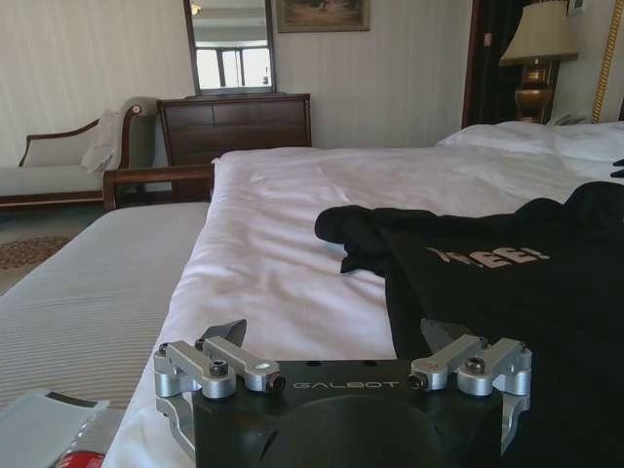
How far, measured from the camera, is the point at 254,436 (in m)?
0.11

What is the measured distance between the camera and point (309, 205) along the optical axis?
2.700ft

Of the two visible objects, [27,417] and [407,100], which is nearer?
[27,417]

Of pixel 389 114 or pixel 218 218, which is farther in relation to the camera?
pixel 389 114

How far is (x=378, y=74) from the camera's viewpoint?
3.48 metres

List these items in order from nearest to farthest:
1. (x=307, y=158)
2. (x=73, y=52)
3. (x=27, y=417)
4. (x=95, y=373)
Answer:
1. (x=27, y=417)
2. (x=95, y=373)
3. (x=307, y=158)
4. (x=73, y=52)

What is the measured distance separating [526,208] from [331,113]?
3.12 meters

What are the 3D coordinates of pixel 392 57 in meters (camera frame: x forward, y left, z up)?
(3.451, -0.704, 1.647)

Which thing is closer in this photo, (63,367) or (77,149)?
(63,367)

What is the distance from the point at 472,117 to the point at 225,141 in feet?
7.53

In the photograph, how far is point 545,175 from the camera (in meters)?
0.97

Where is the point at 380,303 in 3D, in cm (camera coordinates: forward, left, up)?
(40.9, -7.1, -6.8)

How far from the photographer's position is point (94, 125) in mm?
3203

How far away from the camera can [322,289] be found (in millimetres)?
447

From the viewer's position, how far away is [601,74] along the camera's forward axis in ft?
7.22

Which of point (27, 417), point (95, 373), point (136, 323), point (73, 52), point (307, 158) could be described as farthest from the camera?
point (73, 52)

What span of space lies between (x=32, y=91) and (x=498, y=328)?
12.986 feet

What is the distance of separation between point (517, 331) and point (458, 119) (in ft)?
12.52

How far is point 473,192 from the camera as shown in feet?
2.81

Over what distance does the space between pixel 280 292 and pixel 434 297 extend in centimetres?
17.4

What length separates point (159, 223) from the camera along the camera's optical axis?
132.7 cm

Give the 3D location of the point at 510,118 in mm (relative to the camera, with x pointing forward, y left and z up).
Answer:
(3546, -1817, 1125)

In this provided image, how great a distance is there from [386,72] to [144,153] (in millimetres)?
2219
